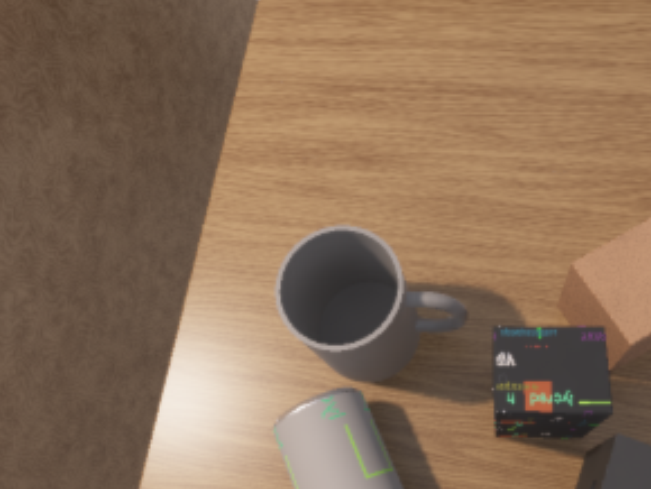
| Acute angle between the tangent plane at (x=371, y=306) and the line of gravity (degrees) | 90 deg |
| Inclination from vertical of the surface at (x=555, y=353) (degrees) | 90 deg |
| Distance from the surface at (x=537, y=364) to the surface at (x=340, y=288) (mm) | 201 millimetres |
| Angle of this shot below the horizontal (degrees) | 66 deg |
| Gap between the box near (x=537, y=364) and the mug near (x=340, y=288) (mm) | 28 millimetres |
